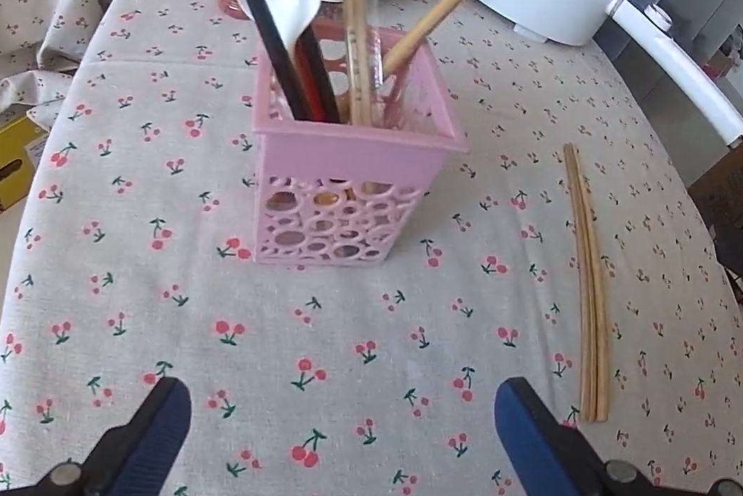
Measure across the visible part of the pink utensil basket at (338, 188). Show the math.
Actual span ≈ 6.8 cm
Opposite edges: (258, 156), (446, 153)
Span in the image = √((446 - 258)² + (156 - 153)²) = 188 px
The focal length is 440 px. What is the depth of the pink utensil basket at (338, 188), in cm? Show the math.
Depth = focal length · actual span / span in the image = 440 · 6.8 / 188 = 15.9 cm
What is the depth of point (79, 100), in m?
0.24
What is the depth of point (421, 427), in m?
0.20
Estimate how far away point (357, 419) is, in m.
0.19
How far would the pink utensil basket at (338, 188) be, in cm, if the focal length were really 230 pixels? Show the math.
Depth = focal length · actual span / span in the image = 230 · 6.8 / 188 = 8.3 cm
